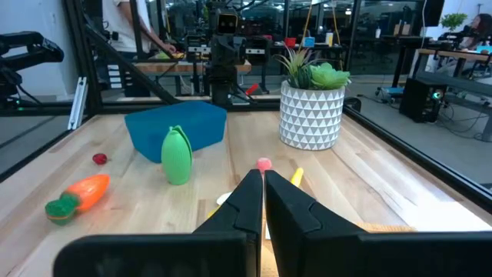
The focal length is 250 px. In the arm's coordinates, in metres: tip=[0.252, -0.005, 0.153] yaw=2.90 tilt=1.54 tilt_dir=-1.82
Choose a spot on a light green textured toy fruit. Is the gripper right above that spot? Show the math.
Light green textured toy fruit: pixel (177, 156)
Spot straight below the gripper: below the image
Gap right in the image: about -0.112 m
Gap up in the image: about 0.245 m
Image right, in the arm's axes = (cos(yaw), sin(yaw)) = (cos(2.90), sin(2.90)) = (-0.971, 0.239)
Image up, in the arm's axes = (-sin(yaw), cos(yaw)) = (-0.239, -0.971)
Move = gap right * image right + gap up * image up = -0.112 * (-0.971, 0.239) + 0.245 * (-0.239, -0.971) = (0.050, -0.265) m
Goal = tip + move = (0.252, -0.005) + (0.050, -0.265) = (0.302, -0.270) m
Distance to move = sqrt(0.050^2 + (-0.265)^2) = 0.270 m
Lined up (within 0.02 m)? 0.270 >= 0.02, so no
